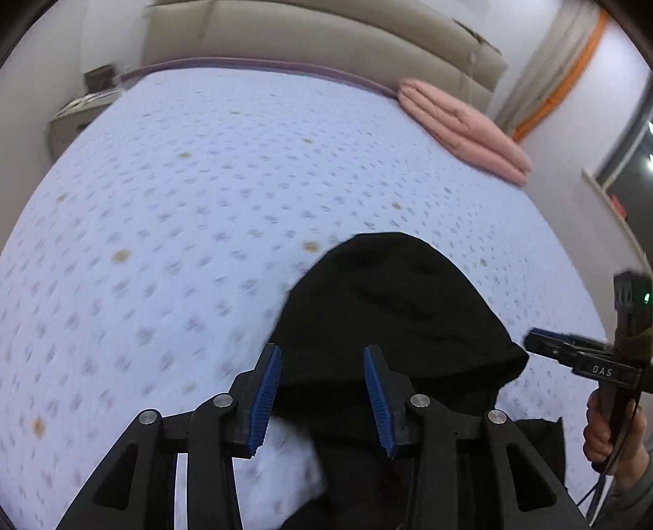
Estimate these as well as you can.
Out of the spot at [349, 174] and the spot at [317, 192], which one is the farther away?
the spot at [349, 174]

Pick the farther one: the spot at [154, 341] or the spot at [377, 198].
the spot at [377, 198]

Which of these is closer to the viewer: the spot at [237, 258] or the spot at [383, 122]?
the spot at [237, 258]

At what distance from the camera does the spot at [254, 68] appear (inches)?
30.9 inches

How far is it from the spot at [237, 258] over to the spot at [377, 198] (inches)?
9.9 inches

